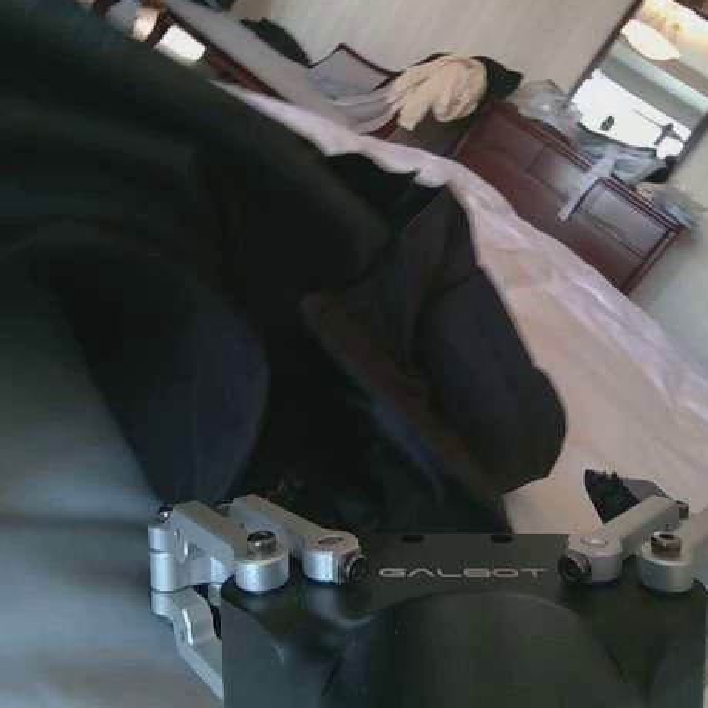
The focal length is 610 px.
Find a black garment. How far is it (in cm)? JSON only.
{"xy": [188, 230], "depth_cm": 19.2}
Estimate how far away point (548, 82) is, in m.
3.035
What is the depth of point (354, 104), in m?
3.154
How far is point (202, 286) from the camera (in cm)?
18.1
